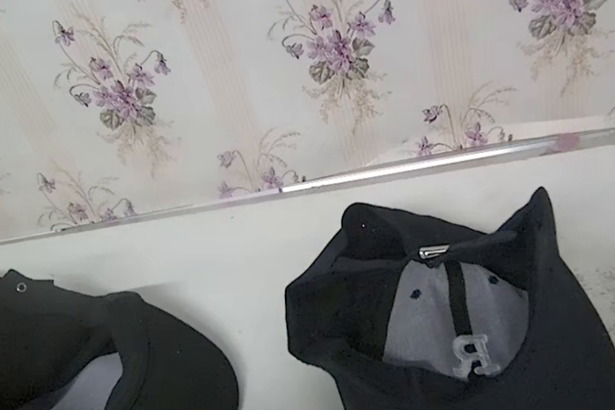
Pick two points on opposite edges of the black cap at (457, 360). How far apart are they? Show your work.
Physical size ≈ 18.6 cm
Edges: (326, 371), (613, 348)
Size in pixels = sqrt((613 - 326)^2 + (371 - 348)^2) = 288 px
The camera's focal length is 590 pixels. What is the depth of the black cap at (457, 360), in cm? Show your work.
Depth = focal length * physical size / size in pixels = 590 * 18.6 / 288 = 38.1 cm
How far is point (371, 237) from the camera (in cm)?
45.4
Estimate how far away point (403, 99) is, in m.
0.624
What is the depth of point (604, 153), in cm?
56.8
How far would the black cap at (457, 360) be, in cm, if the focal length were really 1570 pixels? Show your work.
Depth = focal length * physical size / size in pixels = 1570 * 18.6 / 288 = 101.4 cm
